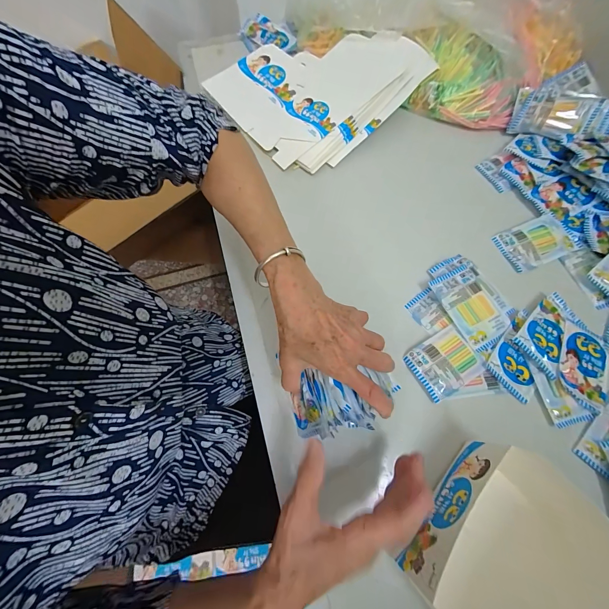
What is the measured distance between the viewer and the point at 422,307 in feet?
1.234

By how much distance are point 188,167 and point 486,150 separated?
0.524 metres

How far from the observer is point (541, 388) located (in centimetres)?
33.8

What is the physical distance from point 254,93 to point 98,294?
0.475 metres

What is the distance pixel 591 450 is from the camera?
0.316m

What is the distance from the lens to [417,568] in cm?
24.1

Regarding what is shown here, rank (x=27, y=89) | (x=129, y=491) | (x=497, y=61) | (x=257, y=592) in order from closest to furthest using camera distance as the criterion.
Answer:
(x=27, y=89) → (x=257, y=592) → (x=129, y=491) → (x=497, y=61)

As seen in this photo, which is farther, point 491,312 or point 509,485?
point 491,312

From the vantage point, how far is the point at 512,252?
0.408m

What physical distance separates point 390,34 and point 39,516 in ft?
2.479

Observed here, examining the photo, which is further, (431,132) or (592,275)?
(431,132)

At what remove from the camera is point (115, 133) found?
8.21 inches

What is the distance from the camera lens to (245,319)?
37.4 cm

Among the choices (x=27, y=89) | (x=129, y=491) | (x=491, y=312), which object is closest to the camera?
(x=27, y=89)

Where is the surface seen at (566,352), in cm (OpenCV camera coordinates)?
(31.8, 5.8, 34.4)

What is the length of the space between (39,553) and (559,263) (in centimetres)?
62.8

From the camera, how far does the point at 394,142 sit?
567 mm

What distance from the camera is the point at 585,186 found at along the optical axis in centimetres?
42.7

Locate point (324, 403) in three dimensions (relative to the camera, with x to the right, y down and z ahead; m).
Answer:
(0.020, 0.099, 0.282)

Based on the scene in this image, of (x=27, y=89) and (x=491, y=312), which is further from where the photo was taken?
(x=491, y=312)

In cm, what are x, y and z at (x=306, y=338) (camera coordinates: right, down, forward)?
(0.2, 3.0, 25.4)

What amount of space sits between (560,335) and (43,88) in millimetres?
535

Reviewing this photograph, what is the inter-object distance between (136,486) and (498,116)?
71.9cm
